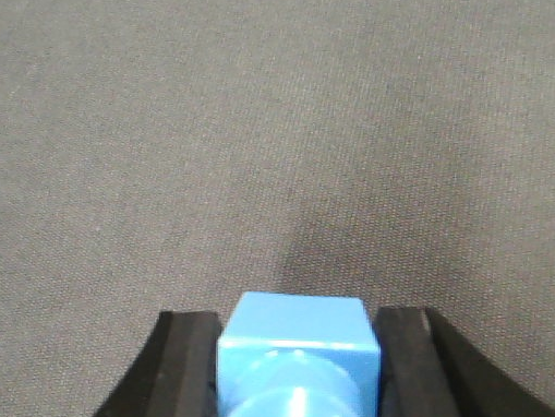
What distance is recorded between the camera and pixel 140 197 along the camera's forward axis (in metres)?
0.299

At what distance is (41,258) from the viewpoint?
0.294 meters

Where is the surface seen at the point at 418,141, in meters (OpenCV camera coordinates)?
(0.076, -0.036, 0.288)

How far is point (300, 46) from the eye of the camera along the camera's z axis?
0.316 metres

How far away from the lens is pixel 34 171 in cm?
31.1

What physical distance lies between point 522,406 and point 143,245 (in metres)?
0.238

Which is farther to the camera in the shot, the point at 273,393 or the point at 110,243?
the point at 110,243

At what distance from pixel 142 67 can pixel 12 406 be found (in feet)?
0.641

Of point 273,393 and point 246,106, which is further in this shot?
point 246,106

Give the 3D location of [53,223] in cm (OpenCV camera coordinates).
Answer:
(-12.1, 0.8, 30.0)

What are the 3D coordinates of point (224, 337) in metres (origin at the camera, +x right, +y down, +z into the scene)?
(-0.009, 0.022, 0.094)

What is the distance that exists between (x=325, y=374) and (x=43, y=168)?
0.267 meters

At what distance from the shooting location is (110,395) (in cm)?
8.6

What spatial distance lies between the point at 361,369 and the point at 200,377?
28 millimetres

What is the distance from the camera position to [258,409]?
0.267 feet

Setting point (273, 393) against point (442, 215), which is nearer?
point (273, 393)

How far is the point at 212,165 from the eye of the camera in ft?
0.983

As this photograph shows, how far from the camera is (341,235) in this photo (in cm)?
27.8

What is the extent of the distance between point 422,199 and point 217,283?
0.376 ft

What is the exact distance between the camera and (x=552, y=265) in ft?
0.853

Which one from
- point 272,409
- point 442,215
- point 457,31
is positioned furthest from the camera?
point 457,31

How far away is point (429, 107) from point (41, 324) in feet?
0.767

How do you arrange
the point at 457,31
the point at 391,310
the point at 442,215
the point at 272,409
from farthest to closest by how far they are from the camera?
the point at 457,31, the point at 442,215, the point at 391,310, the point at 272,409
